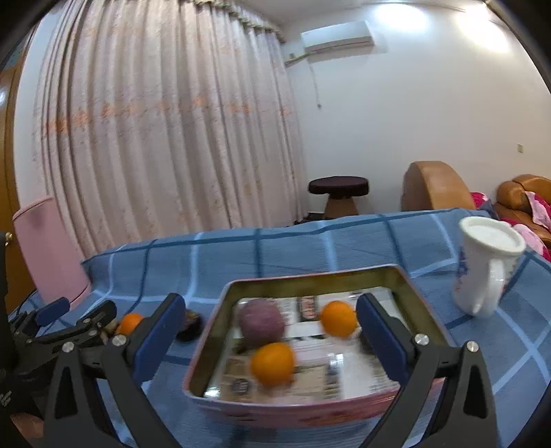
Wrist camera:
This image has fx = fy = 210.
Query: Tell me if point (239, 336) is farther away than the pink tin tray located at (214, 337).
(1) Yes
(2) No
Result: 1
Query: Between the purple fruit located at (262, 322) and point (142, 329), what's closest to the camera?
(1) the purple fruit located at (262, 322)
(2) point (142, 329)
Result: 2
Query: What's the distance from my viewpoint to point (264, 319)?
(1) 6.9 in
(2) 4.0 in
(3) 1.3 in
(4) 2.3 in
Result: 1
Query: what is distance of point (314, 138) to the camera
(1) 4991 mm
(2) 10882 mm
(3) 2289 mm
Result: 3
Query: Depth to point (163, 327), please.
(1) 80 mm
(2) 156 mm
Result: 1
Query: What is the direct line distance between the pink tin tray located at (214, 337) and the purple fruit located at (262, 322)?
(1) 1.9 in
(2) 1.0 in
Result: 1
